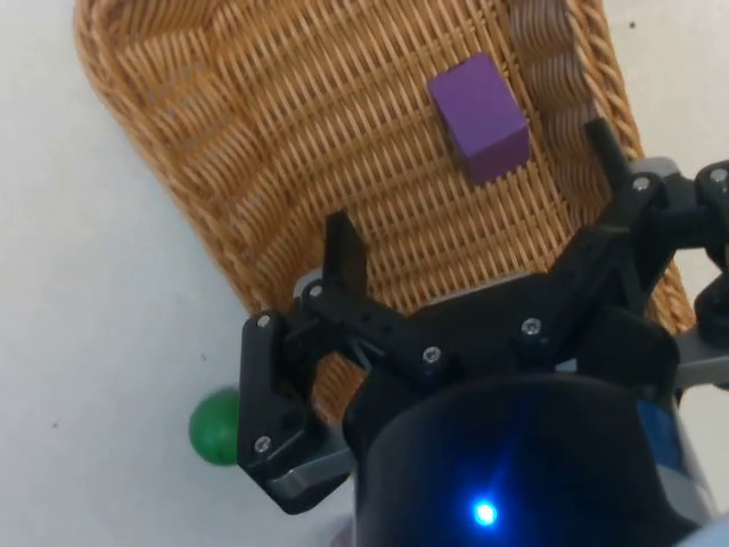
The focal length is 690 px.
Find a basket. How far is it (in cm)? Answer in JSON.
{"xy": [277, 114], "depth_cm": 33.5}
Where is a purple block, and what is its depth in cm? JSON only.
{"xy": [480, 108], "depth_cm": 30.6}
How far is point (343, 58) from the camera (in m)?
0.32
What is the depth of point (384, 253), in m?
0.37
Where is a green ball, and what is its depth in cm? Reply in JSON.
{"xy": [213, 421], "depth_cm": 40.5}
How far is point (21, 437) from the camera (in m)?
0.45
